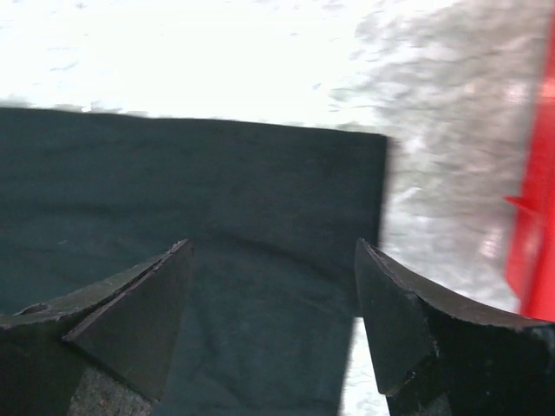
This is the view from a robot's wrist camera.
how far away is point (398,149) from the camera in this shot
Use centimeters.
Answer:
22.2 centimeters
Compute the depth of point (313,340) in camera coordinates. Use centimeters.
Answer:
26.9 centimeters
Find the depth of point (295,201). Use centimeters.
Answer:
24.6 centimeters
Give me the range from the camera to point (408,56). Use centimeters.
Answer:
20.9 centimeters
